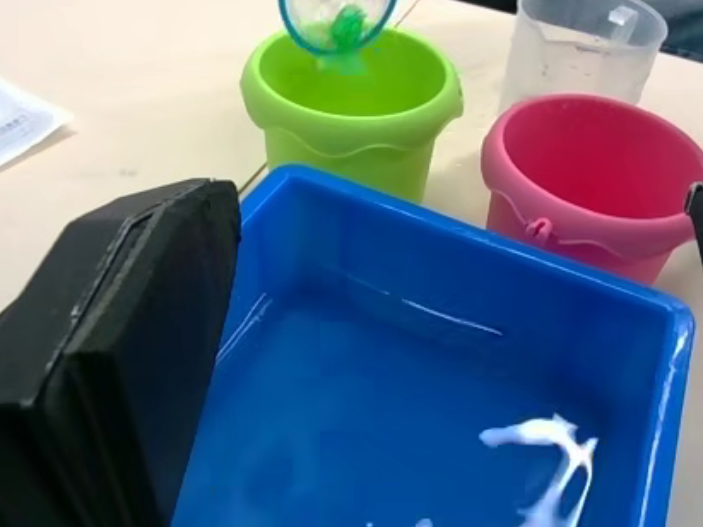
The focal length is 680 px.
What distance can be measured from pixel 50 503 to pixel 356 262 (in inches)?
10.03

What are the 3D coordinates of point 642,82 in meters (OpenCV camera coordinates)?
(0.184, -0.115, 0.406)

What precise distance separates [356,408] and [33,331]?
0.832 feet

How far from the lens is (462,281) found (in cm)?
29.6

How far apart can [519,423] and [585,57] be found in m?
0.226

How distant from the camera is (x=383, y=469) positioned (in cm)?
28.2

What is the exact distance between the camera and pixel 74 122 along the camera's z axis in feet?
1.577

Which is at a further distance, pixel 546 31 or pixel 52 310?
pixel 546 31

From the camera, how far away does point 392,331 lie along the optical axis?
1.066ft

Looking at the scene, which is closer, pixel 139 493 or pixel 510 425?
pixel 139 493

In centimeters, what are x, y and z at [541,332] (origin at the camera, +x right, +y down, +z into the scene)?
(8.2, 3.0, 28.6)

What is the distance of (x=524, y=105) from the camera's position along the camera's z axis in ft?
1.111

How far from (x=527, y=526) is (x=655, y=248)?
5.02 inches

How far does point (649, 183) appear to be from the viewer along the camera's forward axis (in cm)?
35.8

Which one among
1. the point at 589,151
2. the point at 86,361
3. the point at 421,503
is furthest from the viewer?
the point at 589,151

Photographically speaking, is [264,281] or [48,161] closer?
[264,281]

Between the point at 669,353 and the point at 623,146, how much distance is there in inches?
5.88

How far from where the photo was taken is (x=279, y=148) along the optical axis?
13.89 inches

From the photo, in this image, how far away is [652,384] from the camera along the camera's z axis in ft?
0.815

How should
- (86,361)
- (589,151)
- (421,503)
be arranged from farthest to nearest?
(589,151) > (421,503) > (86,361)

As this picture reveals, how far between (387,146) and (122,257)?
0.885 ft

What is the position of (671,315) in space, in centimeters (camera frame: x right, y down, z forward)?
(12.6, 2.1, 25.5)

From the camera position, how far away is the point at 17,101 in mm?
496
